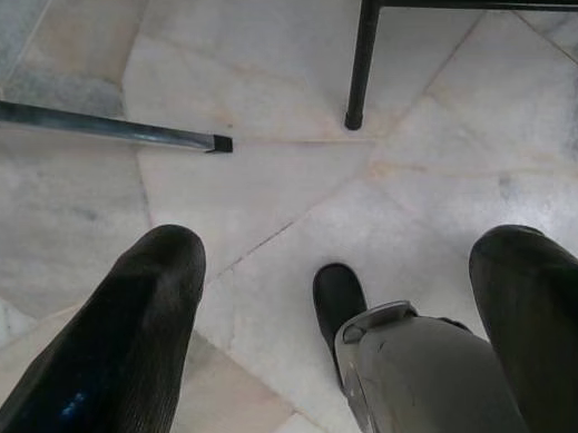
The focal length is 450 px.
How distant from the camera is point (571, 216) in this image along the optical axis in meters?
0.62

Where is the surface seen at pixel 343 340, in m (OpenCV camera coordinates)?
(0.054, 0.120, 0.426)

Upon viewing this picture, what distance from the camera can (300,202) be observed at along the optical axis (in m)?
0.63

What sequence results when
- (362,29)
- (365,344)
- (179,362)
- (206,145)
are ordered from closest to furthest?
(179,362), (365,344), (362,29), (206,145)

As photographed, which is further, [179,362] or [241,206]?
[241,206]

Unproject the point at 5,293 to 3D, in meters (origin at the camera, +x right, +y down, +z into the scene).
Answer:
(-0.398, 0.108, 0.636)

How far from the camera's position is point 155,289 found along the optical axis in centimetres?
7.2

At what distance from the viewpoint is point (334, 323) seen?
0.57 meters

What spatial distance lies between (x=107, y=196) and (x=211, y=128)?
0.569 feet

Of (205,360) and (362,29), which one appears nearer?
(362,29)

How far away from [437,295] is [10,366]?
61.2 cm

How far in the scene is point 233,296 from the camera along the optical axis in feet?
2.06

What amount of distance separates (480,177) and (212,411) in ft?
1.66

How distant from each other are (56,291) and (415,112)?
0.56 metres

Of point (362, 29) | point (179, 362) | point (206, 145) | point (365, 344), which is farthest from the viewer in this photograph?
point (206, 145)

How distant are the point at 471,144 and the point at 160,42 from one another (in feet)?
1.51

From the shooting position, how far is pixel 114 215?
63.5 centimetres

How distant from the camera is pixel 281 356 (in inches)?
24.57

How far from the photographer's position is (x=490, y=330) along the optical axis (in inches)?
3.71

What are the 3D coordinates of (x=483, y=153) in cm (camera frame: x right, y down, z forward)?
(27.9, -9.0, 62.7)

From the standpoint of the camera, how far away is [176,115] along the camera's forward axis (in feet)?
2.09

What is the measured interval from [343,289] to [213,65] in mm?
361
